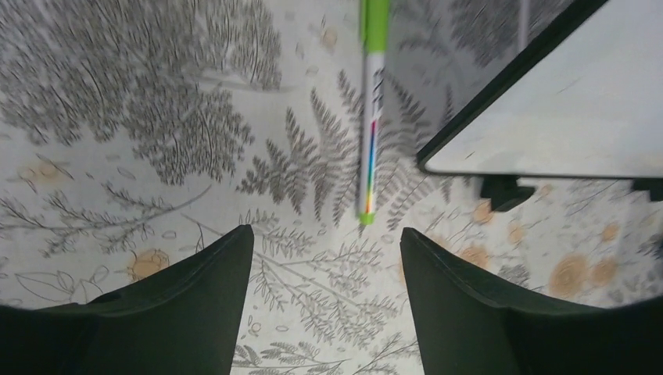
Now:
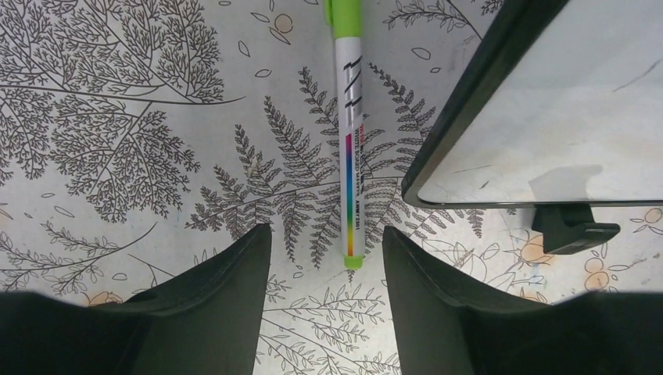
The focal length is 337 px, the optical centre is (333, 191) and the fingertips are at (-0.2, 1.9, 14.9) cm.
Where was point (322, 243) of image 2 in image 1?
[342, 205]
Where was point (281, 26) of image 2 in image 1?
[328, 39]
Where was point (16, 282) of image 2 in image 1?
[64, 240]
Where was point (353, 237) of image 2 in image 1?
[369, 199]
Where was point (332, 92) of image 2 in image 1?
[359, 90]
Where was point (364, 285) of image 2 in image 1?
[370, 240]
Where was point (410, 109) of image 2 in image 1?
[410, 107]
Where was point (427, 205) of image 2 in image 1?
[422, 174]
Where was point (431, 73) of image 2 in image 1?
[424, 84]
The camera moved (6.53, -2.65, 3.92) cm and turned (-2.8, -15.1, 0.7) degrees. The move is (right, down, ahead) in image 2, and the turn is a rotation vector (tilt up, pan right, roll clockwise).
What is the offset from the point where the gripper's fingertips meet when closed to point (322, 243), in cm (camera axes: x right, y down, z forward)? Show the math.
In image 1: (342, 205)
Lens distortion: small
Without the rotation = (342, 205) rotated by (2.8, 15.1, -0.7) degrees = (434, 188)
Disparity in x = 434 − 322 = 112 px
Pixels from centre = 434 − 333 = 101 px
Depth = (focal length × move right − pixels from centre × move ahead) ÷ disparity = (337 × 6.53 − 101 × 3.92) ÷ 112 = (2200.61 − 395.92) ÷ 112 = 1804.69 ÷ 112 = 16.1 cm
Right of the camera = (x − centre x) × depth ÷ focal length = (322 − 333) × 16.1 ÷ 337 = -0.5 cm
Down from the camera = (y − centre y) × depth ÷ focal length = (243 − 191) × 16.1 ÷ 337 = 2.5 cm
Offset = (right, down, depth) − fingertips = (-0.5, 2.5, 16.1) − (-0.2, 1.9, 14.9) = (-0.3, 0.6, 1.2) cm
Between the fingers? maybe
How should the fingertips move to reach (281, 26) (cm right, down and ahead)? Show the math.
In image 1: (328, 39)
Lens distortion: small
Without the rotation = (328, 39) rotated by (2.8, 15.1, -0.7) degrees = (417, 13)
Disparity in x = 417 − 281 = 136 px
Pixels from centre = 417 − 333 = 84 px
Depth = (focal length × move right − pixels from centre × move ahead) ÷ disparity = (337 × 6.53 − 84 × 3.92) ÷ 136 = (2200.61 − 329.28) ÷ 136 = 1871.33 ÷ 136 = 13.8 cm
Right of the camera = (x − centre x) × depth ÷ focal length = (281 − 333) × 13.8 ÷ 337 = -2.1 cm
Down from the camera = (y − centre y) × depth ÷ focal length = (26 − 191) × 13.8 ÷ 337 = -6.8 cm
Offset = (right, down, depth) − fingertips = (-2.1, -6.8, 13.8) − (-0.2, 1.9, 14.9) = (-1.9, -8.7, -1.1) cm
Between the fingers? no
